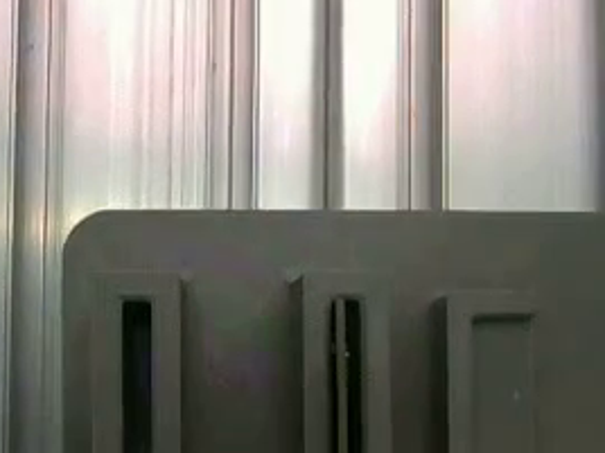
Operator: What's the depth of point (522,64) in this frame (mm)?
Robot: 197 mm or so.
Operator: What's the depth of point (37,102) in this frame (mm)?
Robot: 188 mm or so.
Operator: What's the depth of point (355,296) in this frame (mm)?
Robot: 158 mm or so.
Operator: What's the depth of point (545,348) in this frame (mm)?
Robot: 179 mm or so.
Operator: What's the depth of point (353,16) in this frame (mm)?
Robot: 195 mm or so.
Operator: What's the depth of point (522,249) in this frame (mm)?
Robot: 182 mm or so.
